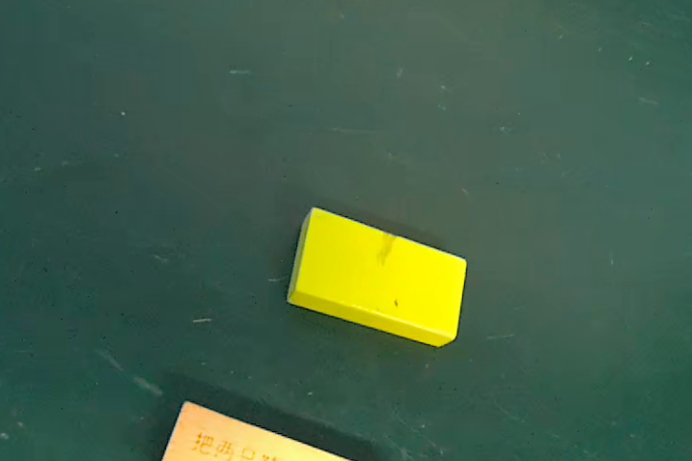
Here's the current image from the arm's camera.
How far away from the viewer does the lime green block at x=377, y=278 sit? A rough figure will do. 22 centimetres.
